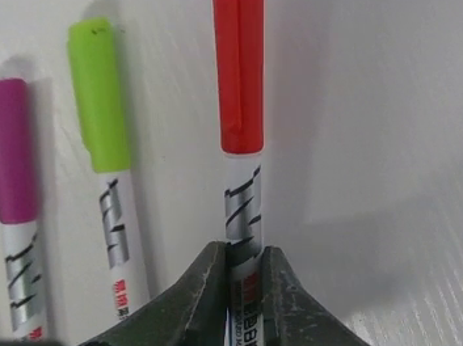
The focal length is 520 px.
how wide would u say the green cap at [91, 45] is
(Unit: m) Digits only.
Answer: 0.012
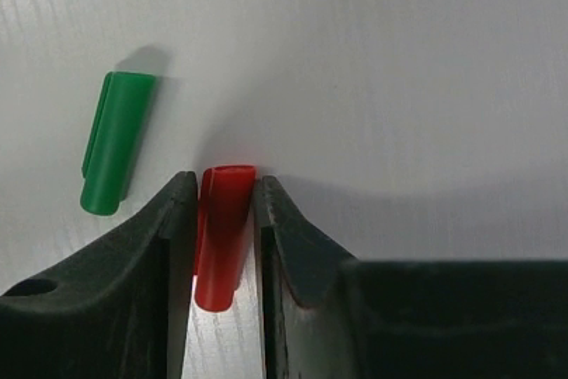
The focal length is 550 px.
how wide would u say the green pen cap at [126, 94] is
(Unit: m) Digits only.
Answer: 0.013
